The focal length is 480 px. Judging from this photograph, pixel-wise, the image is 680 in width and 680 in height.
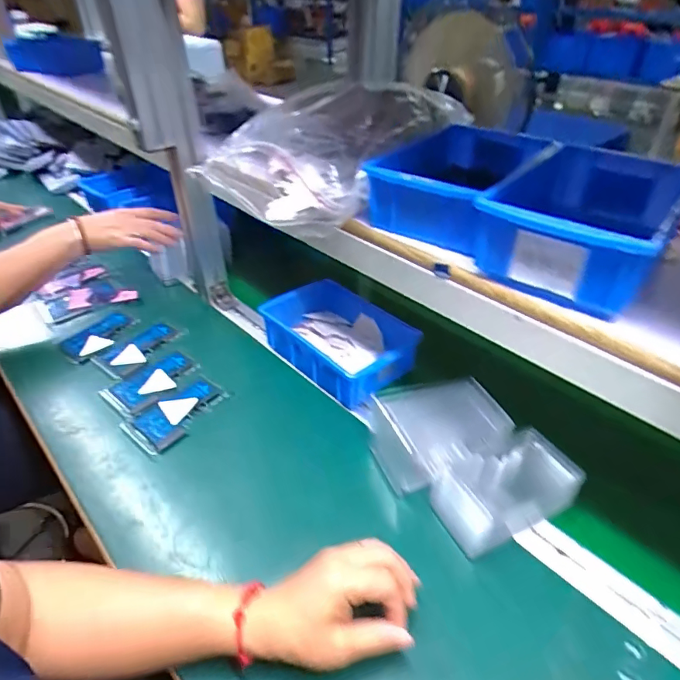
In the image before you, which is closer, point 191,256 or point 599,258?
point 599,258

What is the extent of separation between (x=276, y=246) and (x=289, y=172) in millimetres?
299

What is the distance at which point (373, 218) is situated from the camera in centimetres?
47.6

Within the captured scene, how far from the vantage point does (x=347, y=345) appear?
64.9 centimetres

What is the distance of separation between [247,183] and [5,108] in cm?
142.1

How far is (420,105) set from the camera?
1.758 ft

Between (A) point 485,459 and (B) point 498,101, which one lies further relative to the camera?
(B) point 498,101

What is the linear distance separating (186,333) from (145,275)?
0.648ft

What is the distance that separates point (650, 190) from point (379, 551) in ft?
1.333

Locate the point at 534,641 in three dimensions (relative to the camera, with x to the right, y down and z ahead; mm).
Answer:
(164, 255, 405)

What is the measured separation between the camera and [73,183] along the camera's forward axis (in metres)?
1.088

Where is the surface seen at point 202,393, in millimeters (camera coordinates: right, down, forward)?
(-177, 68, 617)

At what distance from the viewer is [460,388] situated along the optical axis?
53.0 cm

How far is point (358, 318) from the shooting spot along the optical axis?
0.684 m

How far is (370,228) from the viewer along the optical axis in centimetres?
49.0

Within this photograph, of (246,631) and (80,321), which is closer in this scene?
(246,631)

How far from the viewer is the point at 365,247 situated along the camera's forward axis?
52.5 centimetres

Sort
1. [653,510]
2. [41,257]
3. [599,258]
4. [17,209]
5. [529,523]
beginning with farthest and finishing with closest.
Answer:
[17,209]
[41,257]
[653,510]
[529,523]
[599,258]

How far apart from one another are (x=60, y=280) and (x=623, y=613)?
3.047 ft

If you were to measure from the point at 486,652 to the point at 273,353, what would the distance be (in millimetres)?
425

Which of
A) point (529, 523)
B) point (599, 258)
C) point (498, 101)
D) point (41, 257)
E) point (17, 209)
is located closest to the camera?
point (599, 258)

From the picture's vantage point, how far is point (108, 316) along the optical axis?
0.773m

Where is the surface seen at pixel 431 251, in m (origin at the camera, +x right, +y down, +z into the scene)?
(0.088, -0.086, 0.462)
